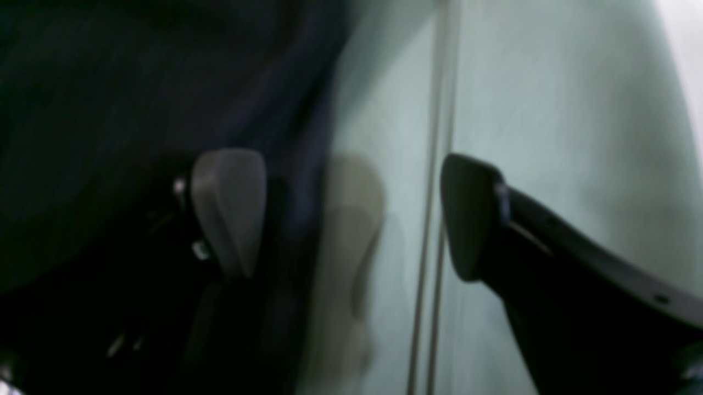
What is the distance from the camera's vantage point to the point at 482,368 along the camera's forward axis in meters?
0.143

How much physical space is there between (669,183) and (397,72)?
178 millimetres

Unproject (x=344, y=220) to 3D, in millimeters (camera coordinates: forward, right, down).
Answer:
(144, -4, 11)

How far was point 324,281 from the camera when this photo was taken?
0.447 feet

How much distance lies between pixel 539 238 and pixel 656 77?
233 millimetres

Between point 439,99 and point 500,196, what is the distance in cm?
11.0

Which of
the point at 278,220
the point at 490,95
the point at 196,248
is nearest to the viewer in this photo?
the point at 196,248

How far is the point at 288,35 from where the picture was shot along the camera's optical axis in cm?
15.0

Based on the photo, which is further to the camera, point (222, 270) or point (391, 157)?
point (391, 157)

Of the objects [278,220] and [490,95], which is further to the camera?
[490,95]

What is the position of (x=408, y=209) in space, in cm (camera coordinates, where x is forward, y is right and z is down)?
(15.0, 2.8, 0.6)

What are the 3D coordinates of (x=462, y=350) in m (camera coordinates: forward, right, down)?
(0.143, 0.053, 0.073)

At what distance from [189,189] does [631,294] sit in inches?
3.39

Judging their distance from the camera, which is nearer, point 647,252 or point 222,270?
point 222,270

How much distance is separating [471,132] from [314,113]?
0.086 m

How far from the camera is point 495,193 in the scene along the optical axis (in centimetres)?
7.1

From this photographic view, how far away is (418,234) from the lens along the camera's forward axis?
0.489ft

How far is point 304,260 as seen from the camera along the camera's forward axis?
0.135m

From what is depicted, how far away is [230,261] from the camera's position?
81 mm

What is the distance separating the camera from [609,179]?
178 millimetres

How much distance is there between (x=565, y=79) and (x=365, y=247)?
16.7 centimetres

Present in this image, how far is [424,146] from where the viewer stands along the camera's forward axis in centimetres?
15.8

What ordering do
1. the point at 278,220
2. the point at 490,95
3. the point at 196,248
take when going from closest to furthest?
the point at 196,248, the point at 278,220, the point at 490,95
